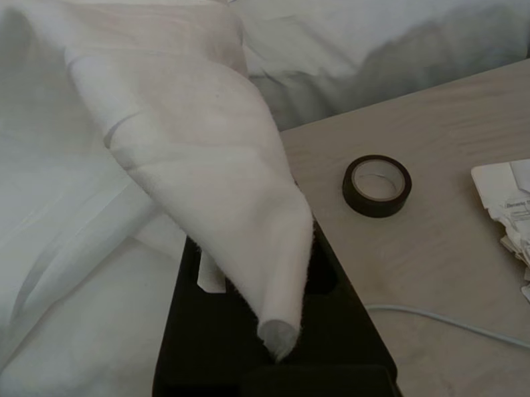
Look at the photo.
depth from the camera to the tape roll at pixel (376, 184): 39 centimeters
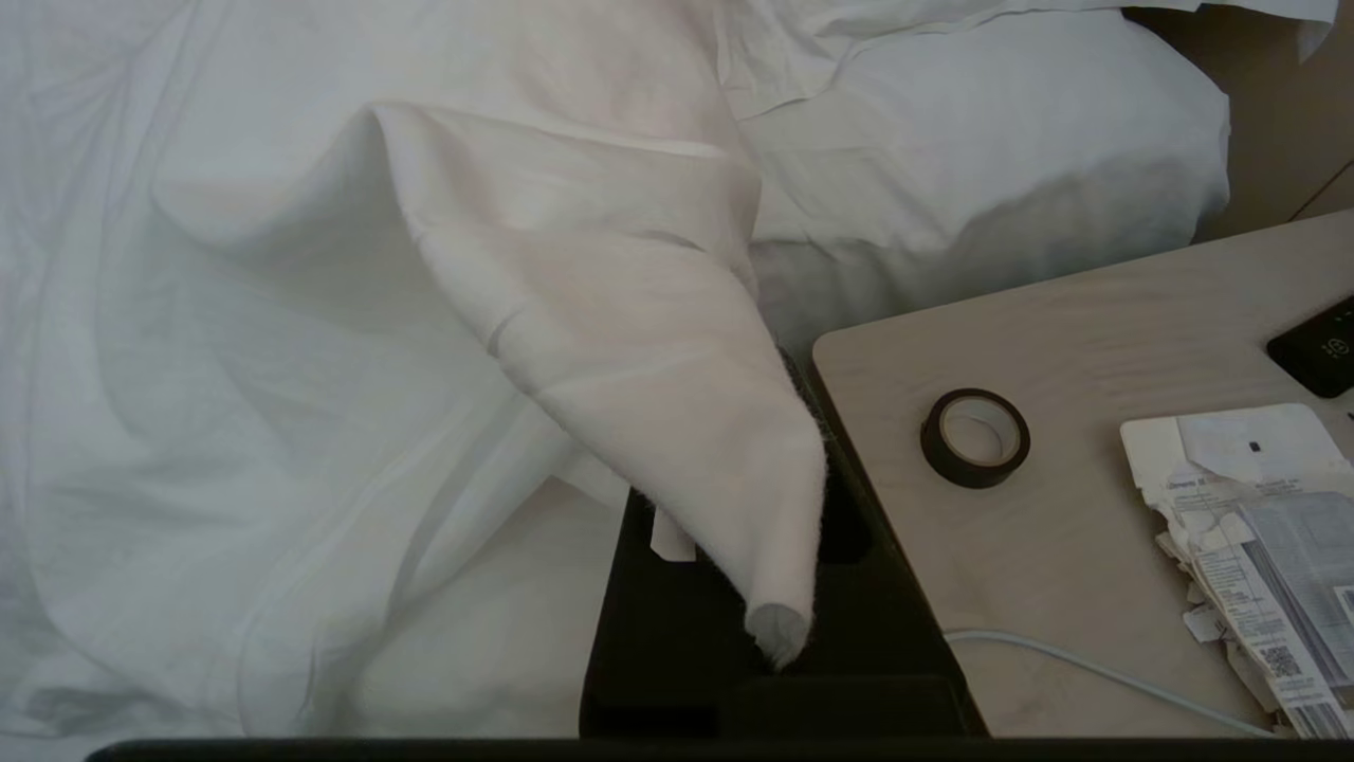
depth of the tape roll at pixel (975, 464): 37 centimeters
